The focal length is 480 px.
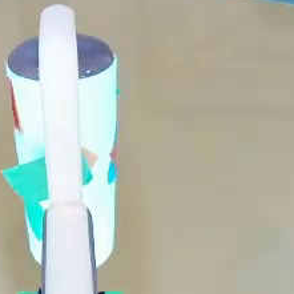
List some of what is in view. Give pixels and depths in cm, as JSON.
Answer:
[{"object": "table", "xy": [278, 199], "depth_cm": 49.9}, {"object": "lint roller", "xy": [63, 133], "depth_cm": 14.0}]

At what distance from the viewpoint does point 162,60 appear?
444 mm

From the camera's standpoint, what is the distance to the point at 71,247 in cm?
13.3

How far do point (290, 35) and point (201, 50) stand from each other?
0.100 m

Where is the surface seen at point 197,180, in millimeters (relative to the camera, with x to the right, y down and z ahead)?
(50, 32, 473)

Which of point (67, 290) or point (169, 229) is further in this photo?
point (169, 229)

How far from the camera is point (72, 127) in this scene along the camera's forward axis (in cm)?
14.1

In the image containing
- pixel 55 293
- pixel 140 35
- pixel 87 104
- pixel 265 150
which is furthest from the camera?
pixel 265 150

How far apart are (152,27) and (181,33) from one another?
29 mm

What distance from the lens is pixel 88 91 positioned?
0.496 ft

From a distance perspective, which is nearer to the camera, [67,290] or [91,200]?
[67,290]

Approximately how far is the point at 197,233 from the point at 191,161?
75mm

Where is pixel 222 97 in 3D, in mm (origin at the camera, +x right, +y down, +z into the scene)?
(74, -48, 465)

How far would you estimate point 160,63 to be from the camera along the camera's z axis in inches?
17.49

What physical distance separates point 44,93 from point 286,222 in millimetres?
422

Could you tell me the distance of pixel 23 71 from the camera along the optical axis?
148mm

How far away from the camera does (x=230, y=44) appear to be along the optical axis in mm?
458

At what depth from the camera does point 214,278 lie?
49.8 cm
